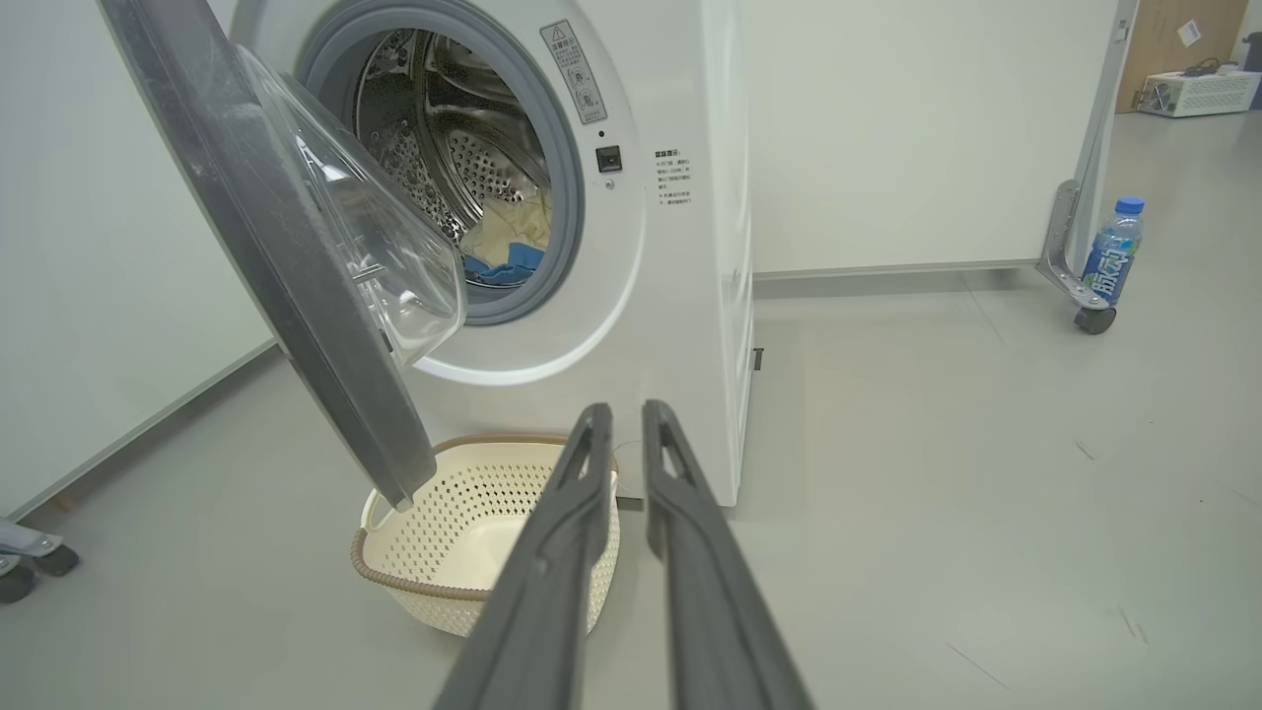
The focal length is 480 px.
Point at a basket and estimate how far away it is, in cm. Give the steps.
Location: (431, 553)
Edges: (400, 602), (484, 436)
Size in pixels = sqrt((484 - 400)**2 + (602 - 436)**2) = 186 px
Physical size ~ 23.5 cm
Distance = focal length * physical size / size in pixels = 480 * 23.5 / 186 = 60.6 cm
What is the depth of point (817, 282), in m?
1.221
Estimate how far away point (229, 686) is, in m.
0.575
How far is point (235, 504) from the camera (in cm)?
87.1
